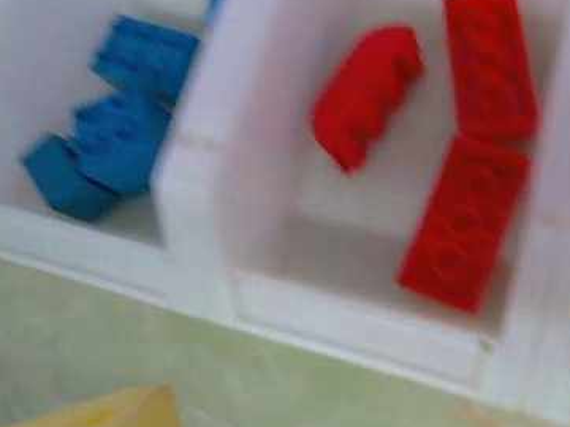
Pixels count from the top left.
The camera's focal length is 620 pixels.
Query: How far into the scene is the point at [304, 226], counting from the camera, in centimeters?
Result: 27.4
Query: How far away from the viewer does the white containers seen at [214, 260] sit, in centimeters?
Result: 22.5
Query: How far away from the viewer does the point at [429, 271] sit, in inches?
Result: 9.1
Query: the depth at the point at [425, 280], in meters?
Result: 0.231
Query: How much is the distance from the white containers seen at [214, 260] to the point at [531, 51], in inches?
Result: 6.4
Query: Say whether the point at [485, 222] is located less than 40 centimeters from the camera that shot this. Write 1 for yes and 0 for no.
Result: 1
